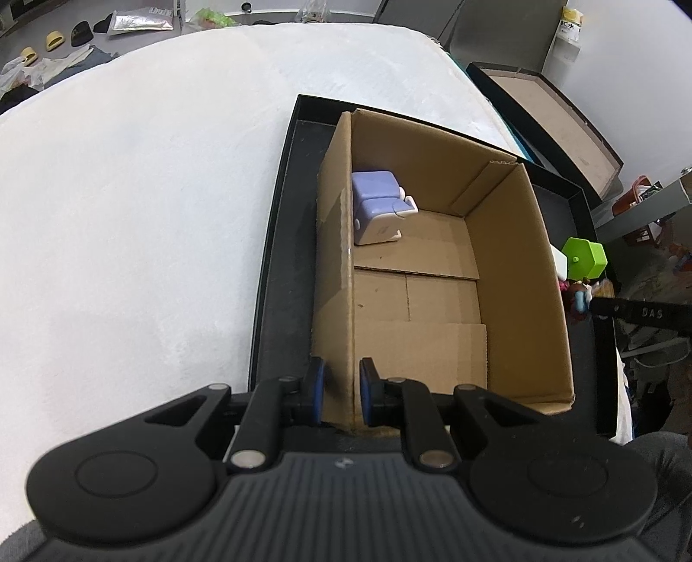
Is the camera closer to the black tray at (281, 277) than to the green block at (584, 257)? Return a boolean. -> True
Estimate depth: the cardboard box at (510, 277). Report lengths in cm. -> 24.8 cm
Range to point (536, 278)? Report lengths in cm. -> 21.8 cm
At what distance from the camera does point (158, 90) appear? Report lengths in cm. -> 29.2 cm
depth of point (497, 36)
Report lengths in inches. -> 21.3 in
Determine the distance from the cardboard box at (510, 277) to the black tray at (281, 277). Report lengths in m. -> 0.193 m
